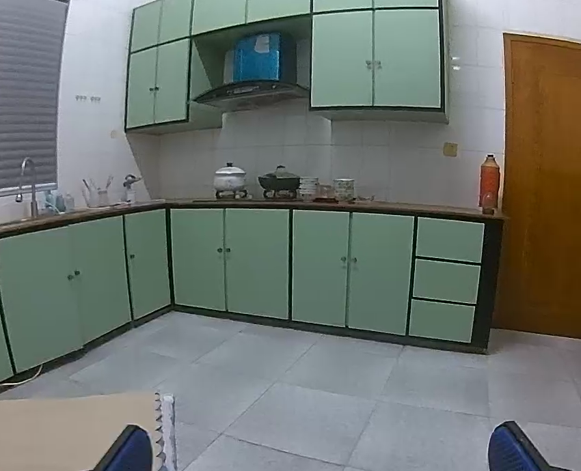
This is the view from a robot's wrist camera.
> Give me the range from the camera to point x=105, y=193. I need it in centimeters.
roughly 296.6 centimeters
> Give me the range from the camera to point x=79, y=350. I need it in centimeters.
roughly 224.2 centimeters
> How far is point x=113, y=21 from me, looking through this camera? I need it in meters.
roughly 2.848 meters
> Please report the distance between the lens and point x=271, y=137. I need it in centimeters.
roughly 309.8 centimeters
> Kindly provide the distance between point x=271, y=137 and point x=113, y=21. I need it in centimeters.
roughly 166.2 centimeters
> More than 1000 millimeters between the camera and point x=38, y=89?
yes
